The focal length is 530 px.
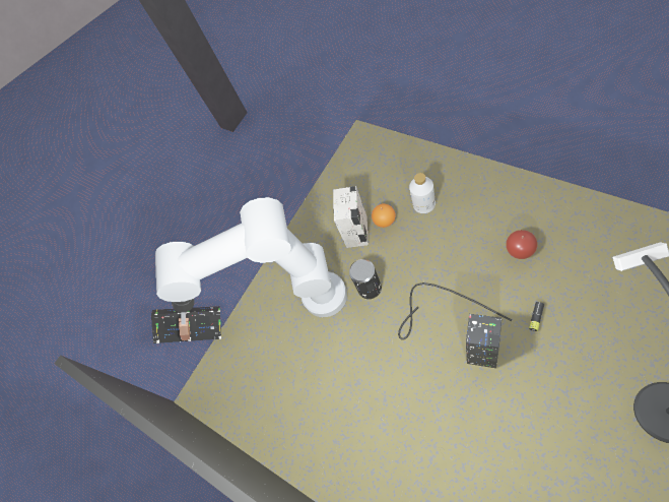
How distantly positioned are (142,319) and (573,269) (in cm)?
188.7

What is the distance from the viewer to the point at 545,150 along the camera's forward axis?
235.7cm

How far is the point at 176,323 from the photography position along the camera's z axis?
141.5cm

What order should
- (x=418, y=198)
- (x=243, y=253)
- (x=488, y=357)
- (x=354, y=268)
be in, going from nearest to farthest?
(x=243, y=253), (x=488, y=357), (x=354, y=268), (x=418, y=198)

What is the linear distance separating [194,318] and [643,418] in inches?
42.83

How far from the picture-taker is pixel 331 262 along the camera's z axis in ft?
4.96

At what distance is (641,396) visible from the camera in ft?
3.83

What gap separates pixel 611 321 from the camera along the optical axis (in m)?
1.27

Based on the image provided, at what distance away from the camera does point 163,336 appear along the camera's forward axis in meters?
1.42

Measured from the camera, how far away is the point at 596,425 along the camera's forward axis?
1179 millimetres

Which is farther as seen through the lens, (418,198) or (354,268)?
(418,198)

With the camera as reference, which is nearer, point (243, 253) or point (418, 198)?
point (243, 253)

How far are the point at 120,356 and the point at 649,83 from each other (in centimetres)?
266.9

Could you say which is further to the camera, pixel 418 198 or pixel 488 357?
pixel 418 198

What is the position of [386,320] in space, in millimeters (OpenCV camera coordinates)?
(136, 184, 1396)

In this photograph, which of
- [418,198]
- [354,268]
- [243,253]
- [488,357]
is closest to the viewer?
[243,253]

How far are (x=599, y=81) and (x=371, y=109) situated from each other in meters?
1.04

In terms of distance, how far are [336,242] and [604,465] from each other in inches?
33.14

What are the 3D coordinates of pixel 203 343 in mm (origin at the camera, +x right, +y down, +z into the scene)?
(-584, 414, 2319)

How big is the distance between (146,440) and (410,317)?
1.41 meters

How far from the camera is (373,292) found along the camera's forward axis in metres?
1.40

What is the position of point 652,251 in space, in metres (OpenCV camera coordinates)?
(0.600, 0.001, 1.025)

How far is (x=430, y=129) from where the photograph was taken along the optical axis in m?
2.55
